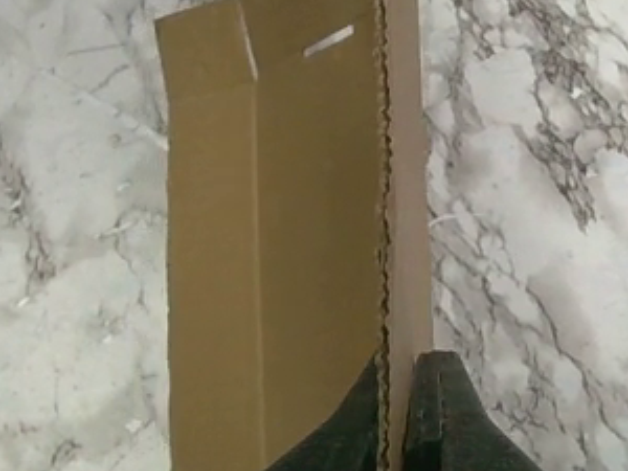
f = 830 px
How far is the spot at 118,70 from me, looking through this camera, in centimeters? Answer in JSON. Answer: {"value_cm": 47.4}
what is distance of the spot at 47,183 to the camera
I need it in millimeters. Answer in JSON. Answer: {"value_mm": 437}
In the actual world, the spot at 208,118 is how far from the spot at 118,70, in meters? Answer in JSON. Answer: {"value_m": 0.131}
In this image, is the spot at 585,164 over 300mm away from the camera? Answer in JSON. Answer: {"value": true}
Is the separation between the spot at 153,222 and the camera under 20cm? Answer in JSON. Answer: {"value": false}
